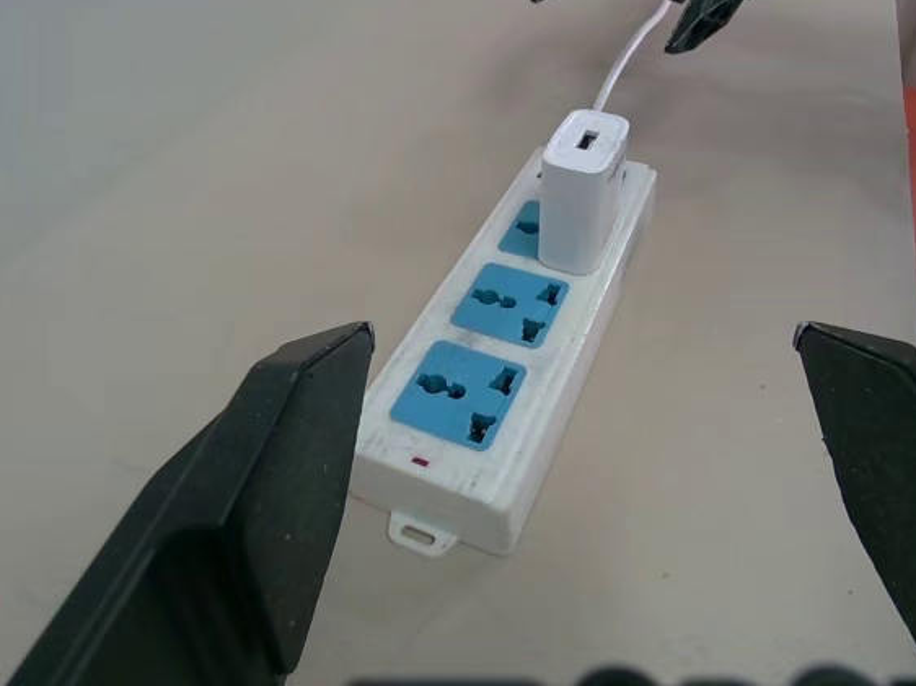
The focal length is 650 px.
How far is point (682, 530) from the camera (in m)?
0.198
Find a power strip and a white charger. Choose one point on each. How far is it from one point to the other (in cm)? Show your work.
Power strip: pixel (468, 404), depth ≈ 19.6 cm
White charger: pixel (584, 155), depth ≈ 21.0 cm
Offset across the image ≈ 8.7 cm
Depth offset = 21.0 - 19.6 = 1.4 cm
Distance = √(offset across the image² + depth offset²) = √(8.7² + 1.4²) = 8.8 cm
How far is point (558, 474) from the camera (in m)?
0.212
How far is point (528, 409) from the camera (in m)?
0.194
